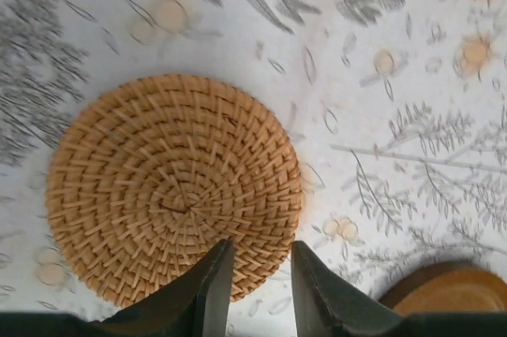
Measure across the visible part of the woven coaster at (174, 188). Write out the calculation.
Actual size ~ 9.6 cm
Opposite edges: (46, 196), (302, 183)
Apparent size = sqrt((302 - 46)**2 + (196 - 183)**2) = 256 px
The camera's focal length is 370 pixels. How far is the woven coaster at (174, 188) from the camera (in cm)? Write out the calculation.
Depth = focal length * actual size / apparent size = 370 * 9.6 / 256 = 13.9 cm
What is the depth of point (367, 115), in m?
0.160
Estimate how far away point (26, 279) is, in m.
0.138
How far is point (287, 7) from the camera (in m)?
0.136
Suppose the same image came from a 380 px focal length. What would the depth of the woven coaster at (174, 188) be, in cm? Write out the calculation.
Depth = focal length * actual size / apparent size = 380 * 9.6 / 256 = 14.2 cm
